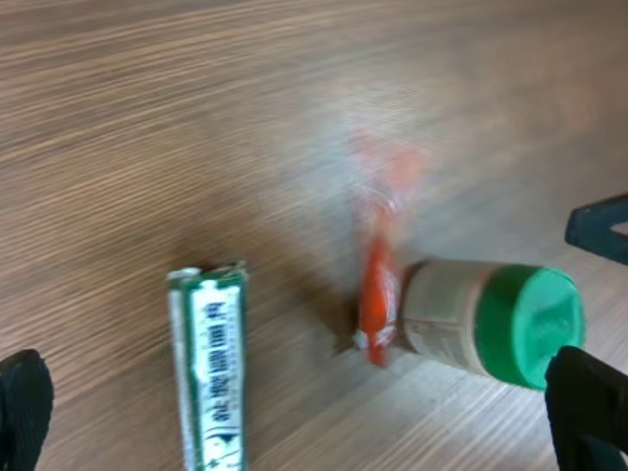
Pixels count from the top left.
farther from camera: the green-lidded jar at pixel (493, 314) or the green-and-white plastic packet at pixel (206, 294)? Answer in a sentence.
Seen from the camera, of the green-lidded jar at pixel (493, 314) and the green-and-white plastic packet at pixel (206, 294) the further one is the green-lidded jar.
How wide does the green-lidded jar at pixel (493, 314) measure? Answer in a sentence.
A gripper closing on the green-lidded jar at pixel (493, 314) needs an opening of about 6.0 cm.
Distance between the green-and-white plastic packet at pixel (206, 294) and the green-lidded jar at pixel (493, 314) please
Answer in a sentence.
The green-and-white plastic packet at pixel (206, 294) and the green-lidded jar at pixel (493, 314) sit about 14.8 cm from each other.
